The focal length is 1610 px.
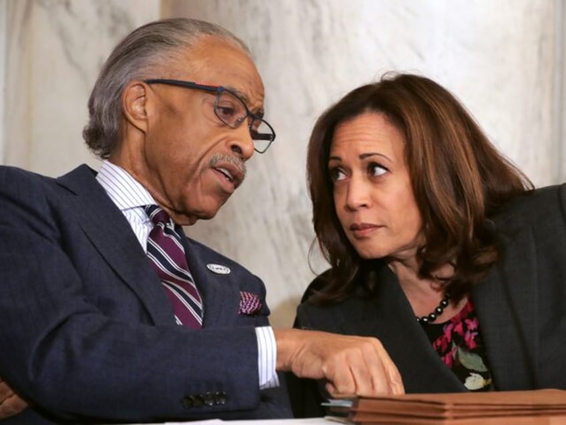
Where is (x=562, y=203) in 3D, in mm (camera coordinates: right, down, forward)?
(901, -29, 5171)

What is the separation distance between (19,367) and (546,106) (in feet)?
11.4

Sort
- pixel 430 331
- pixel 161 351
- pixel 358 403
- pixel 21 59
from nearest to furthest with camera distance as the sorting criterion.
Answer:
pixel 358 403, pixel 161 351, pixel 430 331, pixel 21 59

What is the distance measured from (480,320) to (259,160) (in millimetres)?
1304

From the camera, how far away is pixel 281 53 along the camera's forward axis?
5.91 m

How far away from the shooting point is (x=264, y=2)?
598 centimetres

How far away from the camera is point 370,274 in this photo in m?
5.53

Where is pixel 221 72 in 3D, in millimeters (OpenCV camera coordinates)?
(-174, -393, 4521)

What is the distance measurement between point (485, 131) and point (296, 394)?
1.31m

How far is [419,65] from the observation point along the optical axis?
584 centimetres

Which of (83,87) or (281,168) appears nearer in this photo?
(281,168)

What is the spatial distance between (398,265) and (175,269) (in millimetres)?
1399

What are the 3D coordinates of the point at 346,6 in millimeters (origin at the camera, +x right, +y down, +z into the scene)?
(231, -746, 5818)

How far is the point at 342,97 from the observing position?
19.1 ft

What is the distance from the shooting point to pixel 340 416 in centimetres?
295

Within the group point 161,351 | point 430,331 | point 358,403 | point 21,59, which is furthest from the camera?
point 21,59

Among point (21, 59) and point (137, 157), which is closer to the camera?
point (137, 157)

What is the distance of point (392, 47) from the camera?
580cm

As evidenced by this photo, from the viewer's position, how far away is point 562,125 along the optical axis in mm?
7015

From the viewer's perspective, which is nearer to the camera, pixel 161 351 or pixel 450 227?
pixel 161 351

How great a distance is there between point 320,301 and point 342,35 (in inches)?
40.8

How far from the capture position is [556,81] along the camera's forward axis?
7009 millimetres

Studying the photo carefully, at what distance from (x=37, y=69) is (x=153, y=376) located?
4024 millimetres
